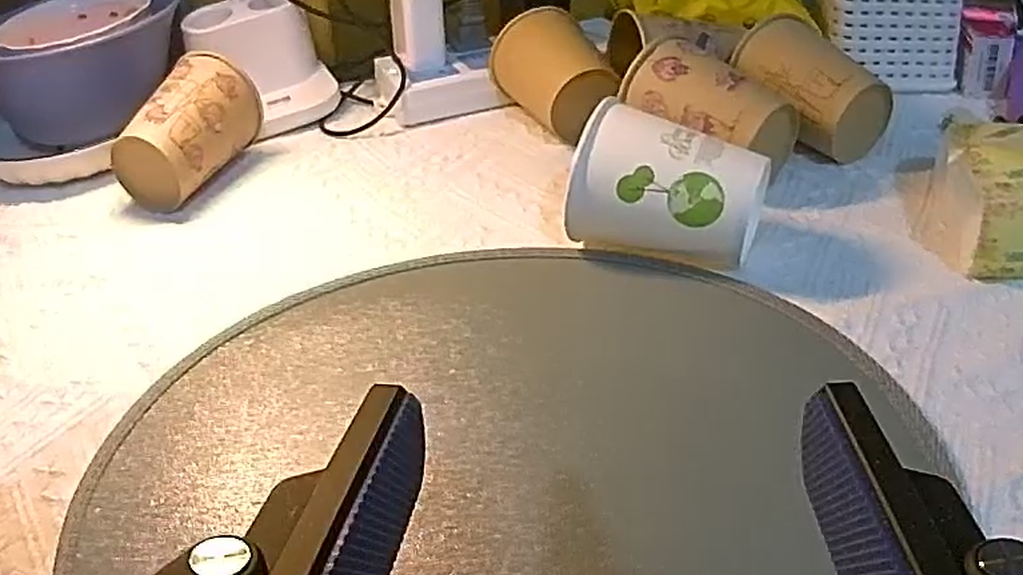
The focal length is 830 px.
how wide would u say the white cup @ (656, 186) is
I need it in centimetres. 5.7 cm
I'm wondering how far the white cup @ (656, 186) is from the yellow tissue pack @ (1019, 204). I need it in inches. 6.6 in
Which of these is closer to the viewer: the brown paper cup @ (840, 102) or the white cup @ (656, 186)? the white cup
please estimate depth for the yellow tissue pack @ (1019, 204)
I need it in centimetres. 34.2 cm
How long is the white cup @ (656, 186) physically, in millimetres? 85 mm
